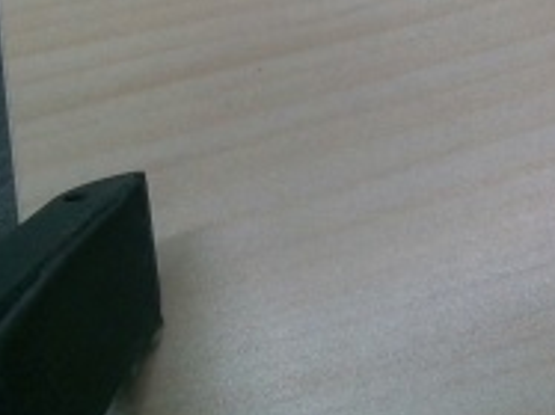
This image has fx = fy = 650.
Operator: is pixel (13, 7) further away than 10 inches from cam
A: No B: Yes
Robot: A
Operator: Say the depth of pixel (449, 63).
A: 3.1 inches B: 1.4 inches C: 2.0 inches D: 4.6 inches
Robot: D
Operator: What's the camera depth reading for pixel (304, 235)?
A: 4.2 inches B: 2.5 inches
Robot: A
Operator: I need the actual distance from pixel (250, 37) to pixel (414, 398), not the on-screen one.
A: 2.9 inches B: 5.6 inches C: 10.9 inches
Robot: A
